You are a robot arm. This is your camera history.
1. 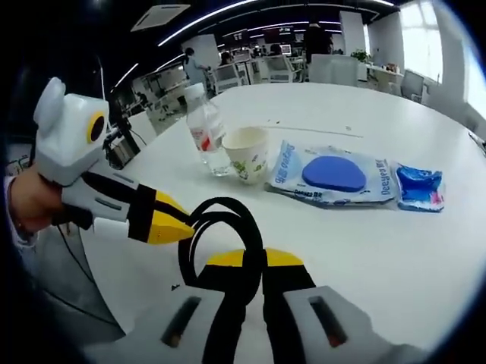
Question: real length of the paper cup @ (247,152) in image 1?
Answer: 9.3 centimetres

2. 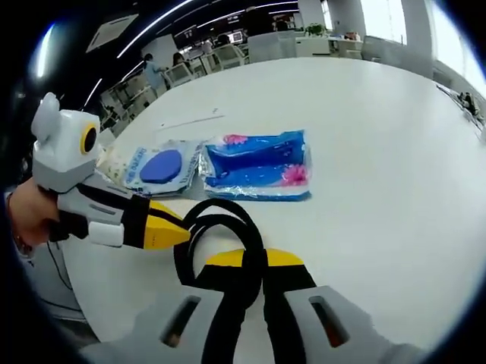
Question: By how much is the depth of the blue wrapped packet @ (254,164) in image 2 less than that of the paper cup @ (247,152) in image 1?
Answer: 3.1 centimetres

